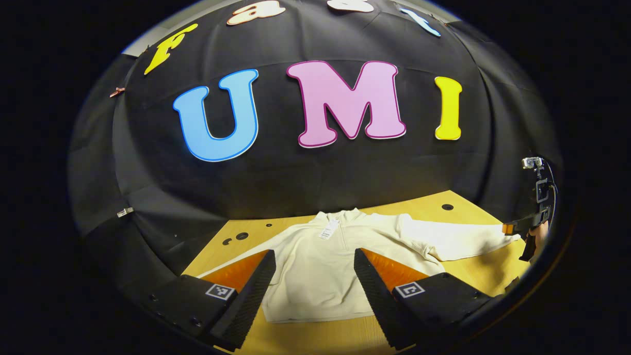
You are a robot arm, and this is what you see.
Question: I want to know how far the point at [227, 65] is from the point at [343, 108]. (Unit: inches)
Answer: 16.1 inches

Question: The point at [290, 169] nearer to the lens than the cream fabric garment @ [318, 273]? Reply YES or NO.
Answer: NO

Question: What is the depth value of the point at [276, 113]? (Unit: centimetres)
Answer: 43.7 centimetres

